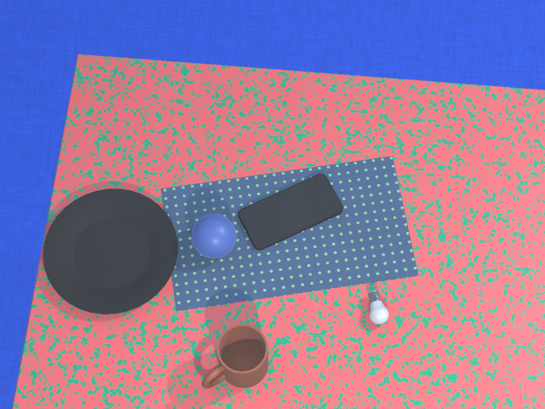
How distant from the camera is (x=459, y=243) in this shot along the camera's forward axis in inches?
68.94

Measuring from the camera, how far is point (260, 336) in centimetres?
163.0

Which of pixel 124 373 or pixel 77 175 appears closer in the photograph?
pixel 124 373

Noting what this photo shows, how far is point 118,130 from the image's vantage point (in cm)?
183.2

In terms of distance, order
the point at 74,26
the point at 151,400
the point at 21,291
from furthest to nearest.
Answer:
the point at 74,26 > the point at 21,291 > the point at 151,400

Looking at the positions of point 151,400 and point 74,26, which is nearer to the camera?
point 151,400

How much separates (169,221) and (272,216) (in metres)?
0.158

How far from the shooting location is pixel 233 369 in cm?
167.0

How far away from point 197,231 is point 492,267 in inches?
17.53

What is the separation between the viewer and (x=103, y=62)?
1882 millimetres

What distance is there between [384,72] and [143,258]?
3.701ft

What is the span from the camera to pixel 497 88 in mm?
1858

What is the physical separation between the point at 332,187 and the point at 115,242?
0.342 m

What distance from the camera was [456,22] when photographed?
274.8 centimetres

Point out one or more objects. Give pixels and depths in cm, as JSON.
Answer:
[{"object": "phone", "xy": [289, 211], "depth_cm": 176.4}, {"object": "plate", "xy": [110, 251], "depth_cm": 174.5}]

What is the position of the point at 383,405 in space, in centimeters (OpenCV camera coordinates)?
(15.9, 28.7, 165.2)

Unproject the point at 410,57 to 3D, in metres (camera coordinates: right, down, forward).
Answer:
(0.323, -0.345, 2.710)

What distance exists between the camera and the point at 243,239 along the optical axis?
5.760 feet
